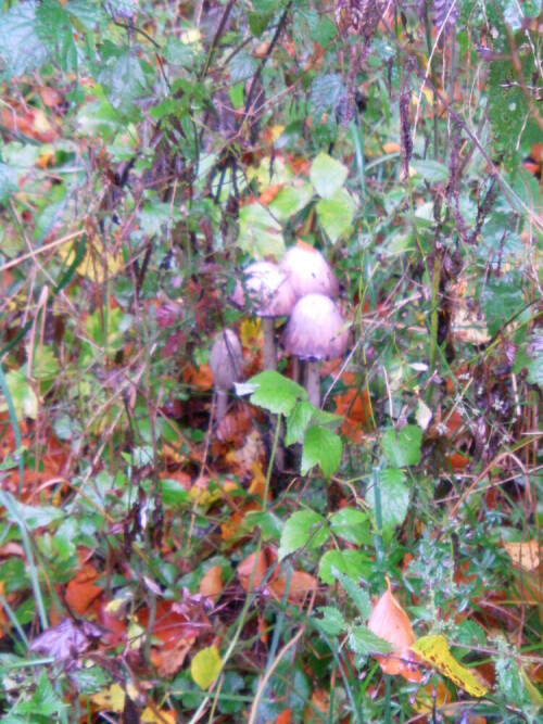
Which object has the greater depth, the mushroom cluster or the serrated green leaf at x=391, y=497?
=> The mushroom cluster.
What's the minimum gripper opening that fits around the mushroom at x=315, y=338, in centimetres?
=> ~5.7 centimeters.
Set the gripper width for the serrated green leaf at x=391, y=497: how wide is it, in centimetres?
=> ~3.1 centimeters.
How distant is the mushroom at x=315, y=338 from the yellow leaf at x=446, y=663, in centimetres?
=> ~31.2 centimeters.
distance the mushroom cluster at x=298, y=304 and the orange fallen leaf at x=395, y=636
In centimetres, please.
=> ~31.5 centimeters.
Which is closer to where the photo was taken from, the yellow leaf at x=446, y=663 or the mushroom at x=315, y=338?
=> The yellow leaf.
